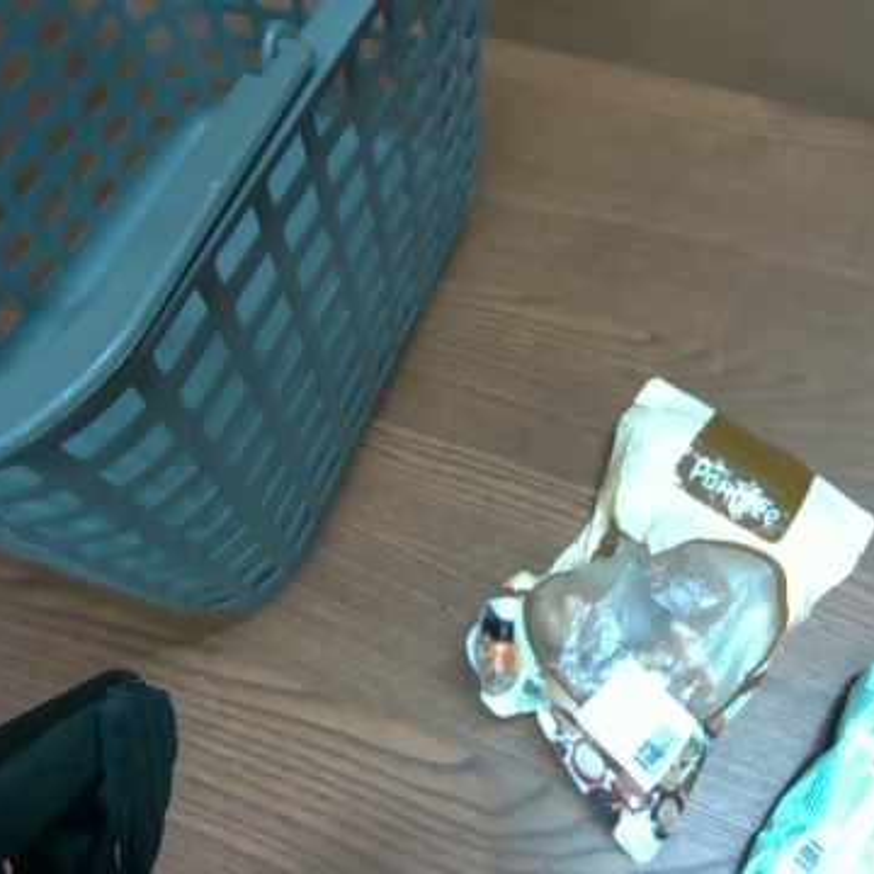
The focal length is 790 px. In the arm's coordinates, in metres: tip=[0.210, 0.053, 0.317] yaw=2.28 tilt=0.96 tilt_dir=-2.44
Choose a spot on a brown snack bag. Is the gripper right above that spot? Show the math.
Brown snack bag: at (622, 644)
Where the gripper would land: (527, 836)
Gap right in the picture ≈ 0.046 m
Gap up in the picture ≈ 0.084 m
Picture right, in the arm's axes = (cos(yaw), sin(yaw)) = (cos(2.28), sin(2.28)) = (-0.651, 0.759)
Picture up, in the arm's axes = (-sin(yaw), cos(yaw)) = (-0.759, -0.651)
Move = gap right × picture right + gap up × picture up = 0.046 × (-0.651, 0.759) + 0.084 × (-0.759, -0.651) = (-0.094, -0.020) m
Goal = tip + move = (0.210, 0.053) + (-0.094, -0.020) = (0.116, 0.033) m
Length of the move = √((-0.094)² + (-0.020)²) = 0.096 m
Lined up (within 0.02 m)? 0.096 ≥ 0.02, so no
